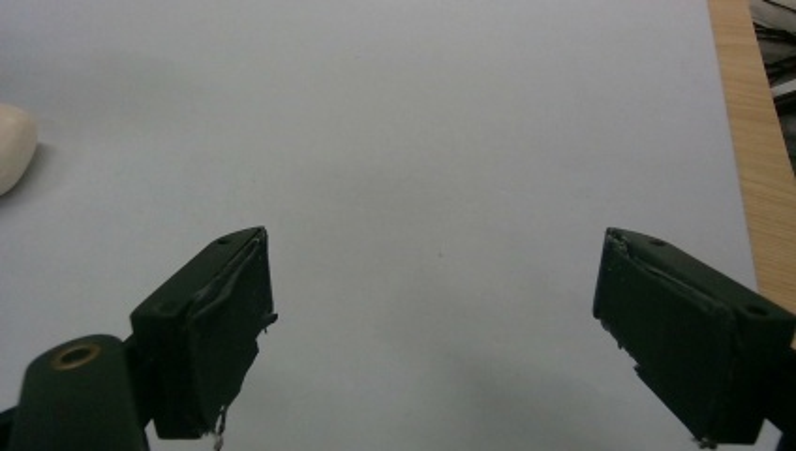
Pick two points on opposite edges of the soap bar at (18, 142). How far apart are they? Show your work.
Physical size: about 3.3 cm
Edges: (18, 109), (18, 181)
Size in the image = 181 - 109 = 72 px
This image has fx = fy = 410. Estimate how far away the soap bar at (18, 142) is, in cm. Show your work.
Distance from the camera = focal length * physical size / size in the image = 410 * 3.3 / 72 = 18.8 cm
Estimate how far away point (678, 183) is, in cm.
18.6
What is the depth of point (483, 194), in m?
0.183
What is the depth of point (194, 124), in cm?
20.8
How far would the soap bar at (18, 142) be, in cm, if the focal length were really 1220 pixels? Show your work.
Distance from the camera = focal length * physical size / size in the image = 1220 * 3.3 / 72 = 55.9 cm
